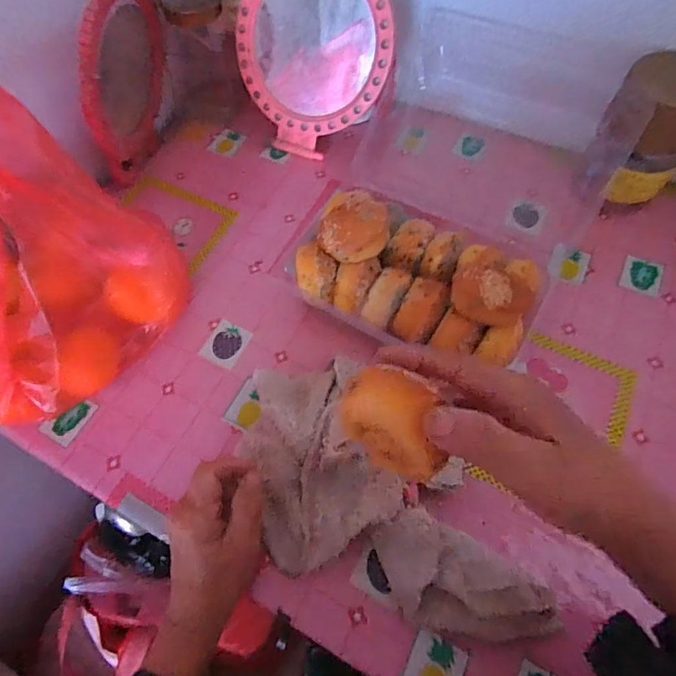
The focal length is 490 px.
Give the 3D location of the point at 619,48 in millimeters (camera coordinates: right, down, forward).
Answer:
(254, -265, 481)

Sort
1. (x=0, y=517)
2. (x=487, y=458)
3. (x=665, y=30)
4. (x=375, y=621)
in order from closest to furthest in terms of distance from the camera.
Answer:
(x=487, y=458) → (x=375, y=621) → (x=665, y=30) → (x=0, y=517)

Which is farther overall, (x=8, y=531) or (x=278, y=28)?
(x=8, y=531)

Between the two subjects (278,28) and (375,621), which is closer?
(375,621)

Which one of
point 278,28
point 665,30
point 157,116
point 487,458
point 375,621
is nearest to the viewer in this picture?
point 487,458

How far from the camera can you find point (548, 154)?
0.59m

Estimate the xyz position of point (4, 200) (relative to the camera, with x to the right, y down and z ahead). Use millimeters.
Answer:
(-217, -89, 297)

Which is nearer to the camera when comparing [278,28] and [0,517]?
[278,28]

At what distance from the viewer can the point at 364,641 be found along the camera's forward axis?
347 mm

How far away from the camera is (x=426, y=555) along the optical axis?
14.08 inches

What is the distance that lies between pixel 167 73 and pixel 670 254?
0.59 m

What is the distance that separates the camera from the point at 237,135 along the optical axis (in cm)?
61.1

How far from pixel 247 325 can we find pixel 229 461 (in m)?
0.17

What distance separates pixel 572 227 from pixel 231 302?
36.4 centimetres

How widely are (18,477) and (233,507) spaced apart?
0.59 m

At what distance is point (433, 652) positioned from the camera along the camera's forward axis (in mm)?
348

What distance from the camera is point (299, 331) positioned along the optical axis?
47.0 cm

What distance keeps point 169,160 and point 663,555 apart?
0.59 metres

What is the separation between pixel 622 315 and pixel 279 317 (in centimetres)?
33.0

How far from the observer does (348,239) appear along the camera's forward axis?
429 mm

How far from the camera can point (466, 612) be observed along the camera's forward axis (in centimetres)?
34.8

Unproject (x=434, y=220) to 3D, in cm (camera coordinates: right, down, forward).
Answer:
(9.0, -11.3, 48.8)

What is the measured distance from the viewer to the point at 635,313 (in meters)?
0.51
